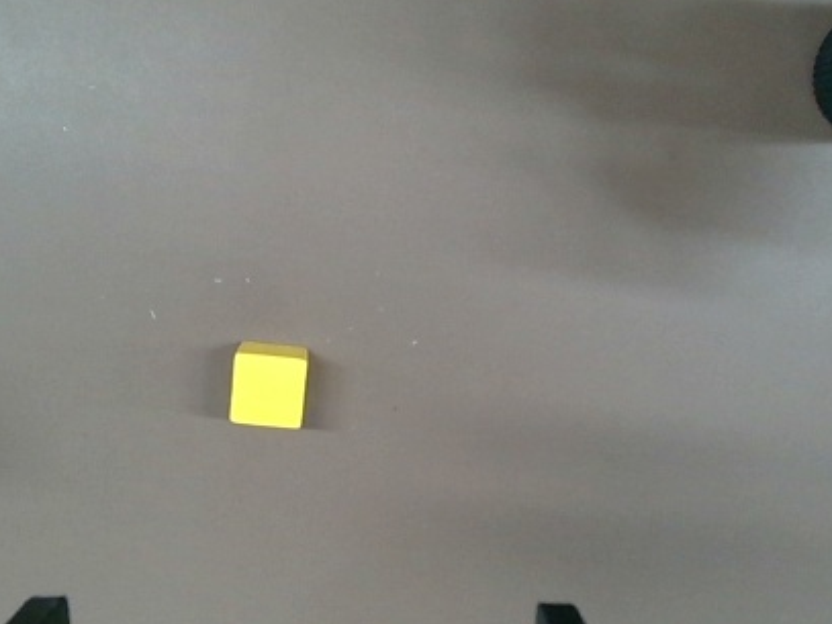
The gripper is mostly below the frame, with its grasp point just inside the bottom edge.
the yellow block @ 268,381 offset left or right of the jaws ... left by 5 cm
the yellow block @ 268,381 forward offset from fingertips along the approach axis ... 36 cm
